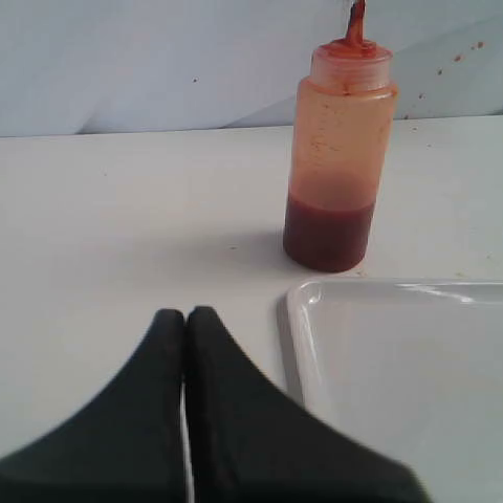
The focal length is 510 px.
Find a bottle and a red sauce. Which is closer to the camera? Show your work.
Bottle: at (347, 99), depth ≈ 36.4 cm
Red sauce: at (326, 240), depth ≈ 42.6 cm
Depths: 36.4 < 42.6
Answer: bottle
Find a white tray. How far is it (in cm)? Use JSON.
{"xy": [408, 364], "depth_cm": 35.3}
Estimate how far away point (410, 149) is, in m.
0.641
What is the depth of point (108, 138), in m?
0.702
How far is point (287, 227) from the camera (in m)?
0.451
